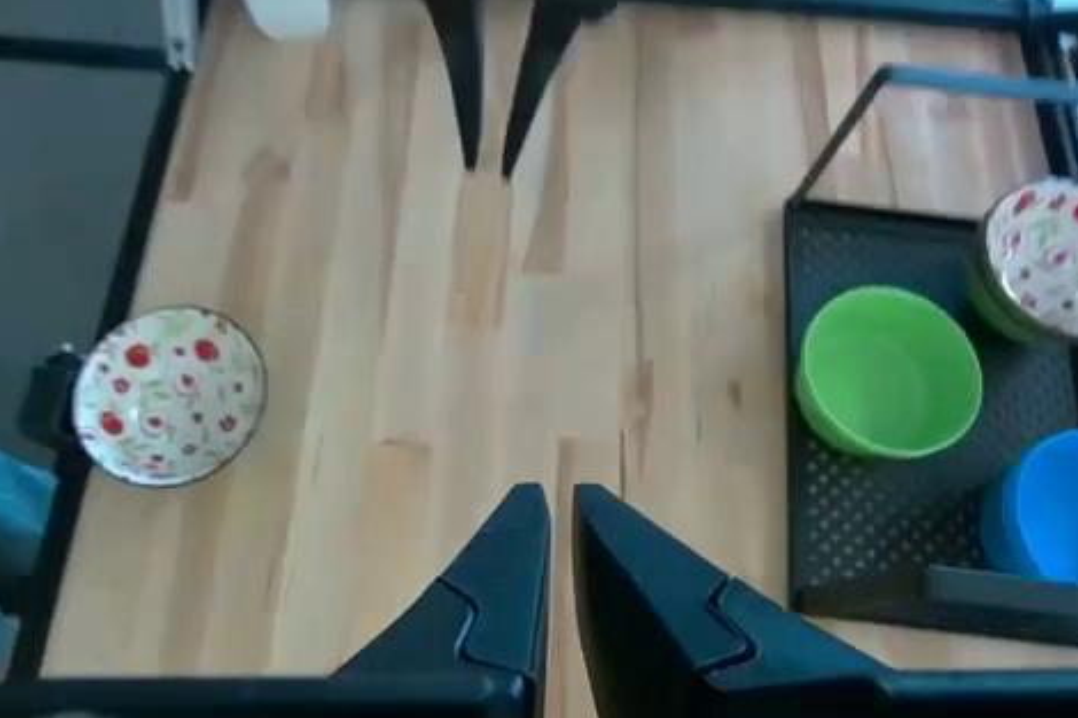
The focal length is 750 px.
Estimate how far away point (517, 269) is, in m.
0.57
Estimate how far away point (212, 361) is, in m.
0.52
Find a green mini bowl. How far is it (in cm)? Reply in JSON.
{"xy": [886, 391], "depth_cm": 53.6}
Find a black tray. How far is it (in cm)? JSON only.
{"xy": [897, 531], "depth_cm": 51.0}
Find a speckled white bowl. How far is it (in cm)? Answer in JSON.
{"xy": [173, 377], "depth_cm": 51.8}
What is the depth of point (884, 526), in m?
0.51
